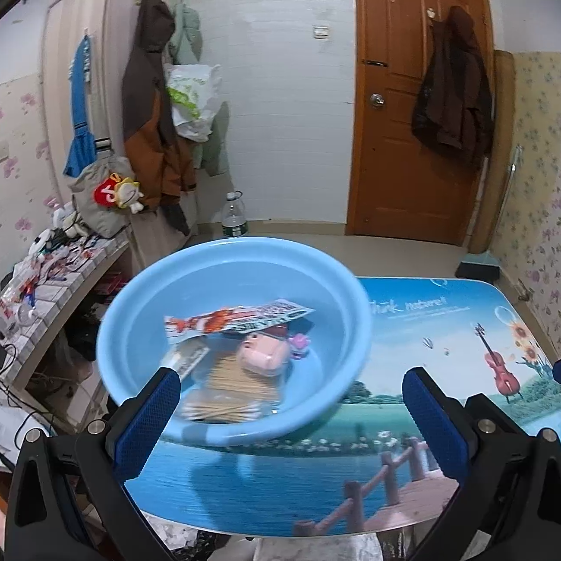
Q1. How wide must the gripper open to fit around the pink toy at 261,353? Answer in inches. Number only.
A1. 1.8

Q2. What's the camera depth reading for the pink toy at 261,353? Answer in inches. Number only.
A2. 9.1

